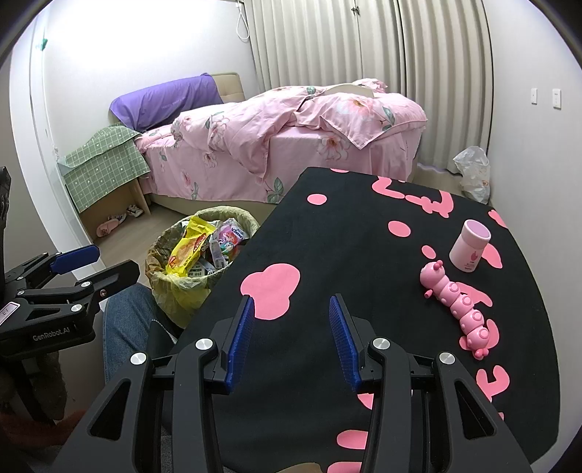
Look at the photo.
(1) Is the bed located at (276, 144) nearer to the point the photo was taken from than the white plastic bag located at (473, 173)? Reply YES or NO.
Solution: YES
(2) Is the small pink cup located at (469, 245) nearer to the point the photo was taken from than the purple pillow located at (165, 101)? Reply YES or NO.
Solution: YES
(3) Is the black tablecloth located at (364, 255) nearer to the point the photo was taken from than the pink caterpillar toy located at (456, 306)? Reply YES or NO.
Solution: NO
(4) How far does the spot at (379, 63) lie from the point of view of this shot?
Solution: 162.1cm, roughly.
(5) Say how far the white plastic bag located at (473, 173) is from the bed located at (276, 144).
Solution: Close to 157.7cm.
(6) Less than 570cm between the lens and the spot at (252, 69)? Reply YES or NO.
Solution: YES
